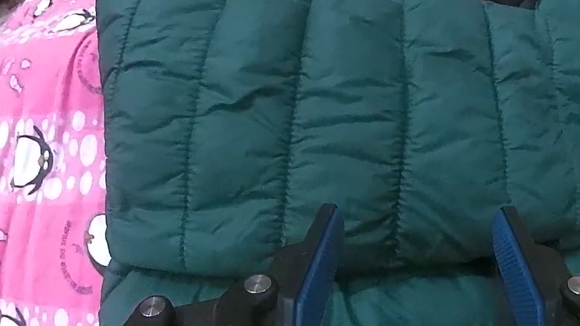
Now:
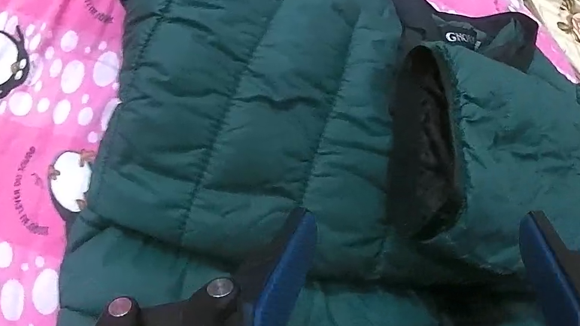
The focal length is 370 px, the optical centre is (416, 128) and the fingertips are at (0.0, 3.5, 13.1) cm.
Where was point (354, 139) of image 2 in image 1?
[329, 115]
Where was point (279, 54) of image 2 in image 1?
[227, 58]
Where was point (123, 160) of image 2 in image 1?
[124, 206]
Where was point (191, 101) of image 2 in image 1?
[156, 134]
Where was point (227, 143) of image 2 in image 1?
[198, 162]
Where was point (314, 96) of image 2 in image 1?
[271, 84]
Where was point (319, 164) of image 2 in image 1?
[295, 154]
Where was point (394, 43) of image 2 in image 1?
[359, 0]
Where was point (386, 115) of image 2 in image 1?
[362, 72]
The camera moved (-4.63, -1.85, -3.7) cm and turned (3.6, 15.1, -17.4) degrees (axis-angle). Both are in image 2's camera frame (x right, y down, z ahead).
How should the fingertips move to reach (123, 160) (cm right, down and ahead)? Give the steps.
Same point in image 1: (124, 206)
Lens distortion: too large to triangulate
Estimated depth: about 12.8 cm
Right of the camera: about -13.3 cm
Down from the camera: about 1.4 cm
From the fingertips = (right, down, depth) - fingertips = (-13.3, 1.4, 12.8) - (0.0, 3.5, 13.1) = (-13.3, -2.1, -0.3) cm
Is that point where the fingertips would close? no
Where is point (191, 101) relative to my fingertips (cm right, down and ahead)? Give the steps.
Same point in image 1: (156, 134)
Lens distortion: too large to triangulate
Estimated depth: about 14.0 cm
Right of the camera: about -9.9 cm
Down from the camera: about -1.2 cm
From the fingertips = (right, down, depth) - fingertips = (-9.9, -1.2, 14.0) - (0.0, 3.5, 13.1) = (-9.9, -4.7, 0.9) cm
Is that point where the fingertips would close? no
